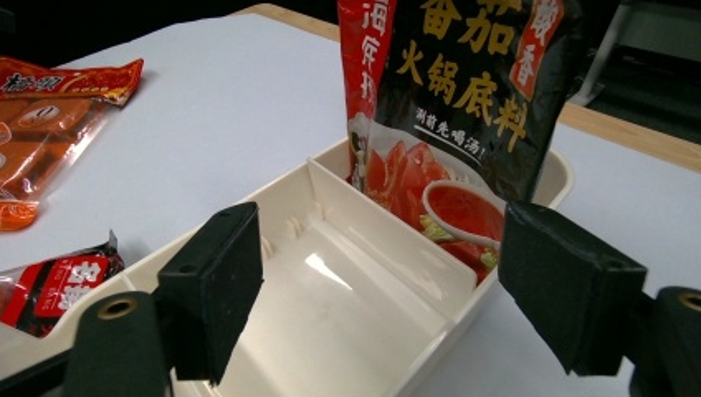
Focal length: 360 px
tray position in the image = (331, 273)
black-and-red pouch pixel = (463, 91)
